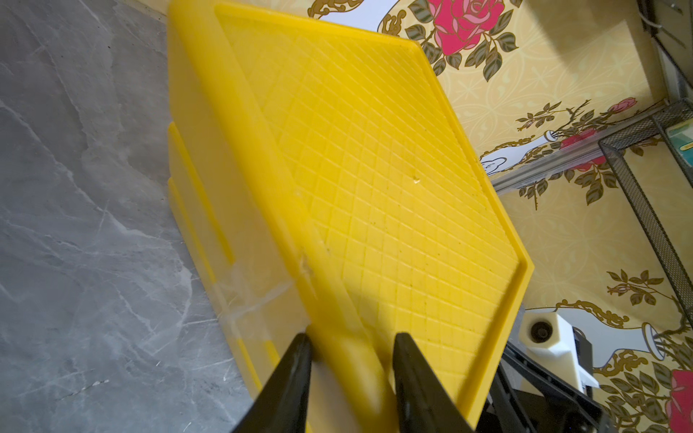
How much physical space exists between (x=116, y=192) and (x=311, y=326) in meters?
0.277

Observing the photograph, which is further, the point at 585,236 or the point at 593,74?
the point at 585,236

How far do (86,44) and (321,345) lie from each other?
0.397 m

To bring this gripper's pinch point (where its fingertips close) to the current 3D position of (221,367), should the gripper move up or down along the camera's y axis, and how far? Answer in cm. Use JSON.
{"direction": "down", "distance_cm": 9.7}

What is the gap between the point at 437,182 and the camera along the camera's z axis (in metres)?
0.160

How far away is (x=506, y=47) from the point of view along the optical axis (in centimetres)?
41.0

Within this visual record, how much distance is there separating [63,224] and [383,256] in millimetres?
284

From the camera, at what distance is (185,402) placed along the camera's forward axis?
220mm

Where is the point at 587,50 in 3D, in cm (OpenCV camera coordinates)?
(41.7, -26.1, 42.0)

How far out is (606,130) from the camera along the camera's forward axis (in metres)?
0.600

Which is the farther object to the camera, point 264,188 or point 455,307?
point 455,307

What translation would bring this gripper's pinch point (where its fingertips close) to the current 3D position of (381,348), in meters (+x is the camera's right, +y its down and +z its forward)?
(0.013, 0.001, 0.000)

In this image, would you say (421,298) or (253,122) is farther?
(421,298)

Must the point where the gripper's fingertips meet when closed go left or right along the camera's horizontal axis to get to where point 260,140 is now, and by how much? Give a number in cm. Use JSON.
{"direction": "left", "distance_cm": 3.0}

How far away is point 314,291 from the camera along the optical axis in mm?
74

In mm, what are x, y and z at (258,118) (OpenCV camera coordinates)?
(-31, -30, 85)

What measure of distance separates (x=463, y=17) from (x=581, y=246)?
62.3 cm

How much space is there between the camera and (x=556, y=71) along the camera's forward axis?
0.454 metres

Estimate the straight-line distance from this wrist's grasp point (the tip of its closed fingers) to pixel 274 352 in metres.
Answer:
0.042

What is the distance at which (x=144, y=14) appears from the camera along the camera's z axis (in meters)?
0.312

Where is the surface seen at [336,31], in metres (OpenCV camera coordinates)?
(-0.007, -0.105, 0.152)

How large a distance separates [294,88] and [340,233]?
0.069m

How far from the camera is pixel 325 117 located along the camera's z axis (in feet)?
0.400

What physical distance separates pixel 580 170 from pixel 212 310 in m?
0.898

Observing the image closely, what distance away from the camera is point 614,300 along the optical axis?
56.7 centimetres

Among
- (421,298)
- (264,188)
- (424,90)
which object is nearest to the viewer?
(264,188)

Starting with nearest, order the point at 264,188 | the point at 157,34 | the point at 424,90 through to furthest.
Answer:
the point at 264,188 < the point at 424,90 < the point at 157,34
